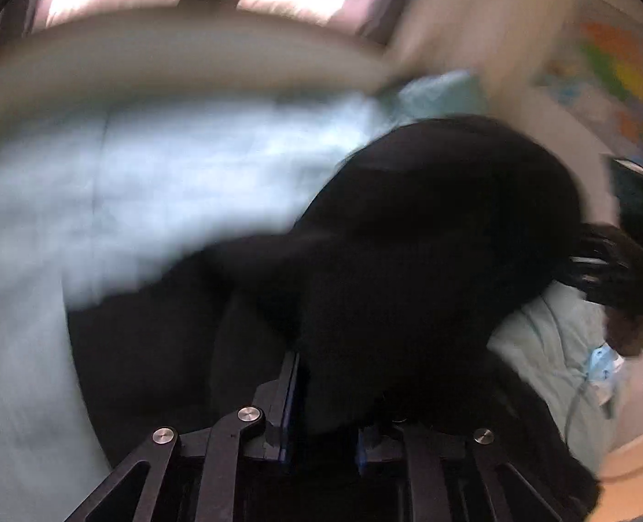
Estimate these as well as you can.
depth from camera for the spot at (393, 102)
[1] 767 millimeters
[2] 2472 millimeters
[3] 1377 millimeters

[1] 767 millimeters

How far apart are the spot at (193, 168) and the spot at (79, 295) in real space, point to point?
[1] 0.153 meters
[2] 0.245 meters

[2] 0.245 meters

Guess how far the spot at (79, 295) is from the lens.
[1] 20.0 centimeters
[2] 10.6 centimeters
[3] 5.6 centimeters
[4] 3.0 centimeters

[1] 20.0 centimeters

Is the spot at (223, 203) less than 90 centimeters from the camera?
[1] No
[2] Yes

[2] Yes

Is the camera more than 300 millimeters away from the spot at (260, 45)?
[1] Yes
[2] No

[1] Yes

